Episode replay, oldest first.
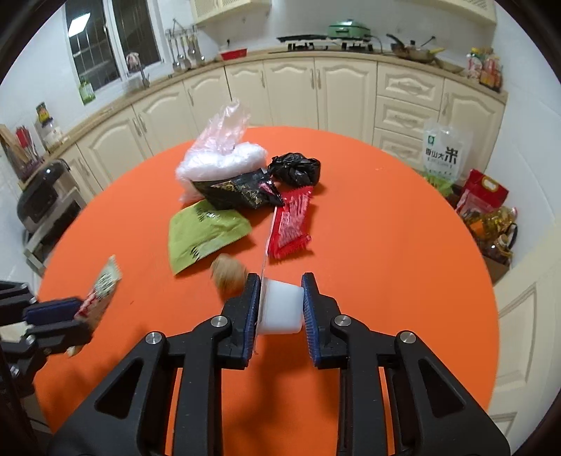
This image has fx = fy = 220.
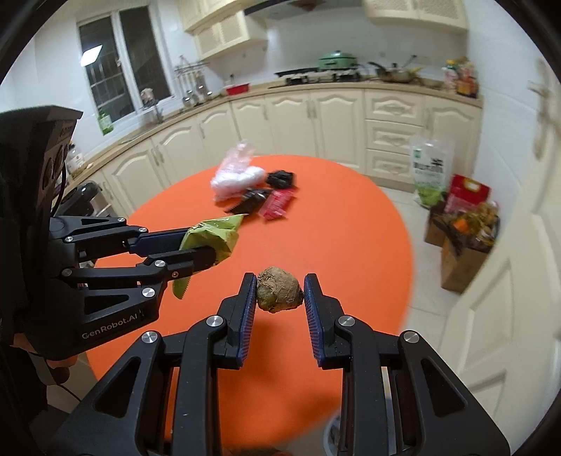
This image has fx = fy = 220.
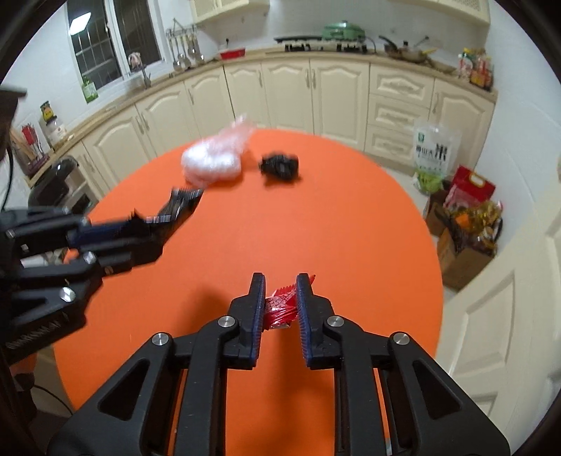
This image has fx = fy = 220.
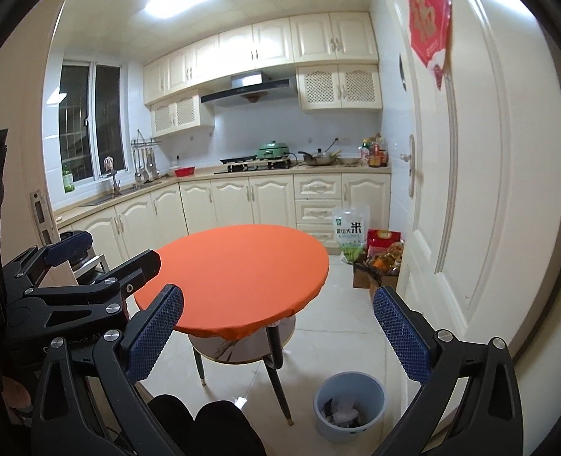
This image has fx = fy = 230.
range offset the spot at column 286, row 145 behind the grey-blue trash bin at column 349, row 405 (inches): 58
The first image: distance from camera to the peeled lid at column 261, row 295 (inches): 4
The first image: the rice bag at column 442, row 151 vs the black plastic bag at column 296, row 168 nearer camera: black plastic bag
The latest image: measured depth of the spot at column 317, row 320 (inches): 51
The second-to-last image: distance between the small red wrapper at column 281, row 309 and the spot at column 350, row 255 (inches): 4
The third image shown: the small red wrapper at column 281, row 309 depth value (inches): 4
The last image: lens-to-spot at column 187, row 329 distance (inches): 15
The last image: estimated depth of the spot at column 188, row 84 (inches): 78
